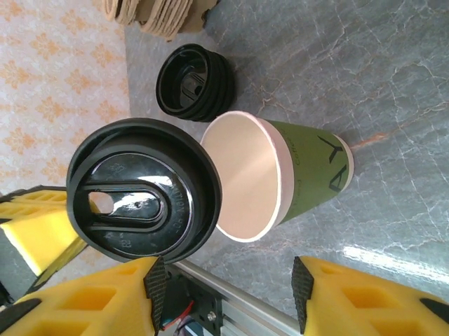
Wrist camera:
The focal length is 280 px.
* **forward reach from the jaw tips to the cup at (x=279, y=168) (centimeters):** 7
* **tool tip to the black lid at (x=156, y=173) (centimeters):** 7
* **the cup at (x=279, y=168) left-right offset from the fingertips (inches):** right by 1
